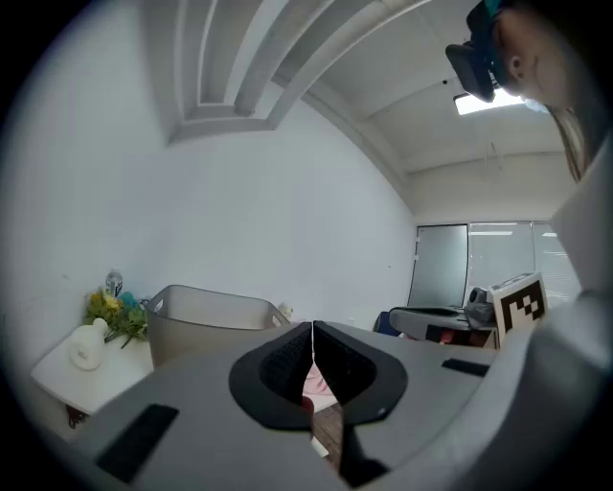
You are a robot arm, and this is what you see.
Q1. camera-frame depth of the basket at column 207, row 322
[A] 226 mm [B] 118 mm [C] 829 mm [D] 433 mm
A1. D

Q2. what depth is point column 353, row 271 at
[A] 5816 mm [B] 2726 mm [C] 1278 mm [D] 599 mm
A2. C

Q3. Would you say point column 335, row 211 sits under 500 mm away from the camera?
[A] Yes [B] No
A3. B

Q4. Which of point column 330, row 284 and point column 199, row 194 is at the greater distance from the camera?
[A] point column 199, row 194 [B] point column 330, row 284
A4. B

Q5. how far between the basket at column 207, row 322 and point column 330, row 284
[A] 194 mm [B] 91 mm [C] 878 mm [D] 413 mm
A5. C

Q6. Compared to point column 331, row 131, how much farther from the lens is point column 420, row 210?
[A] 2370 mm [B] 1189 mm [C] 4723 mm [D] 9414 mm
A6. B

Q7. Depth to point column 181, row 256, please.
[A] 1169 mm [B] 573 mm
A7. B

